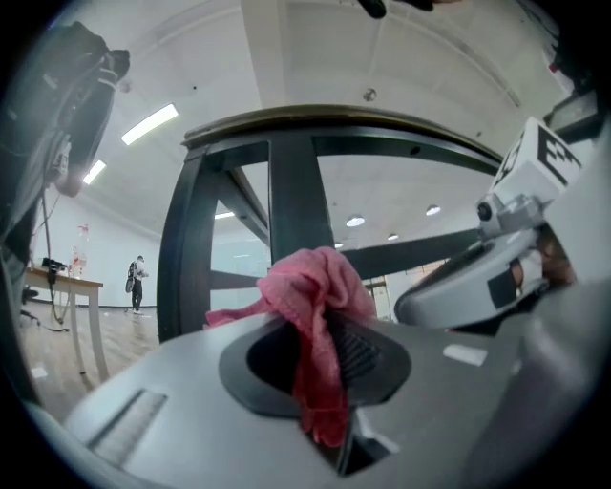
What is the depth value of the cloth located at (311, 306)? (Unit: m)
0.090
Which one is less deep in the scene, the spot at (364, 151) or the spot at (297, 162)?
spot at (297, 162)
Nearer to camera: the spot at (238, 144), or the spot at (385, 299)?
spot at (238, 144)
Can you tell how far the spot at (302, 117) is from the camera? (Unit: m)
0.164
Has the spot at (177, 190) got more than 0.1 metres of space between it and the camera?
yep
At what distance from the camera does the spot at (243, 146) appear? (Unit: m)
0.163
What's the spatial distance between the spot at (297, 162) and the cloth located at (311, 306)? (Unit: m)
0.147
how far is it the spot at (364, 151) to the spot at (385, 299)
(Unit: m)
8.640
